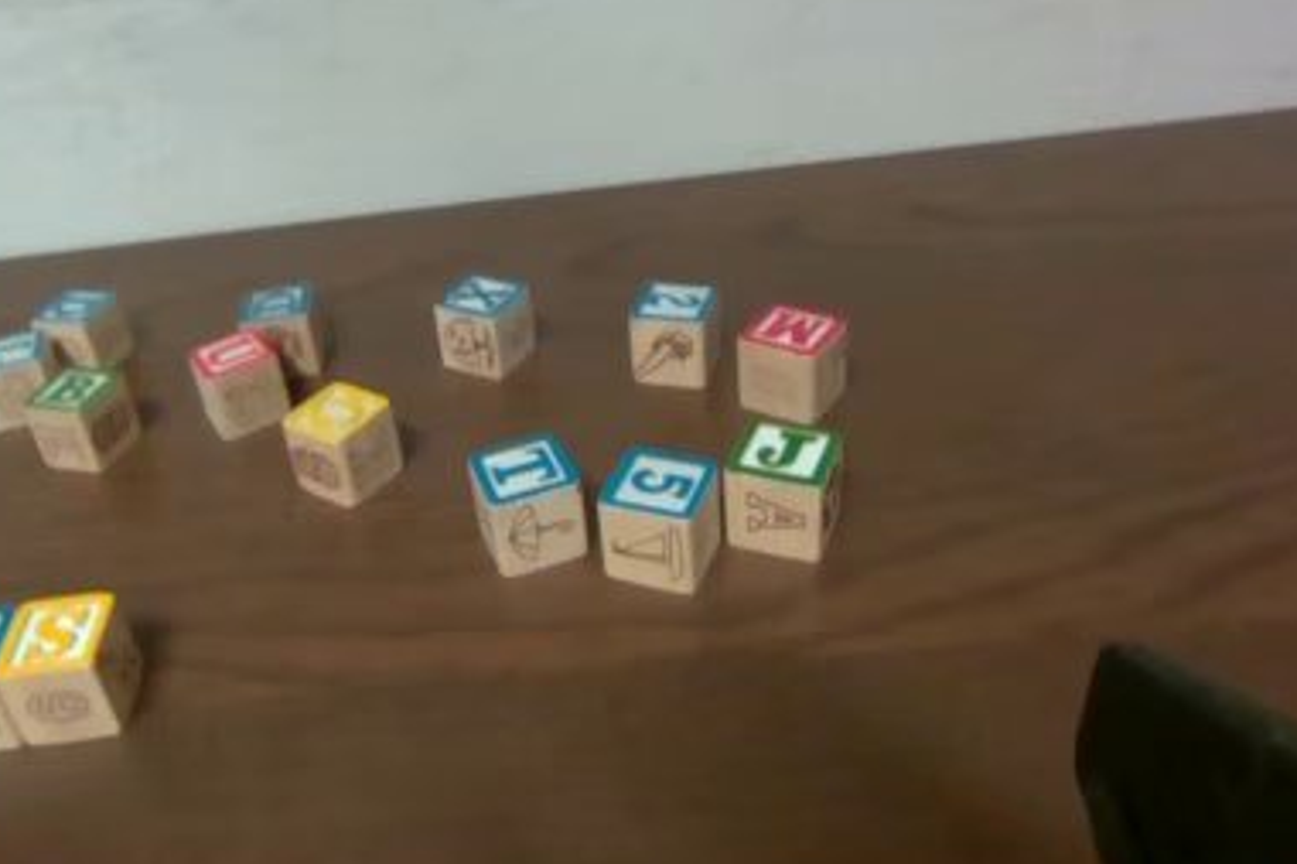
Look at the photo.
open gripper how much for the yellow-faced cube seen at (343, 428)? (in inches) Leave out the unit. 1.6
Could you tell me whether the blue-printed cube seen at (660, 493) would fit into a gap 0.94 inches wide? No.
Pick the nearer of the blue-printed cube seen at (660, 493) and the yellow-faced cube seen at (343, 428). blue-printed cube
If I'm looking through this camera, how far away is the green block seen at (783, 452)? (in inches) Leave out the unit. 13.5
